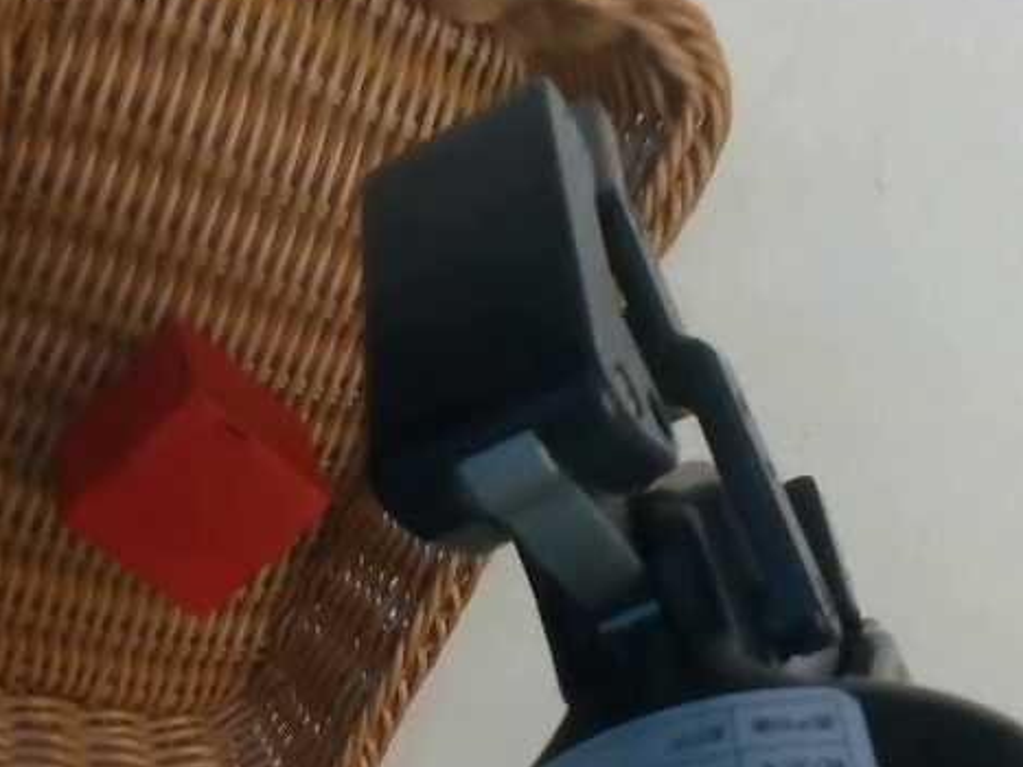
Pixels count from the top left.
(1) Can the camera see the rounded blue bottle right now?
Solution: No
(2) Could you tell me the width of the red cube (cm)?
Solution: About 7 cm
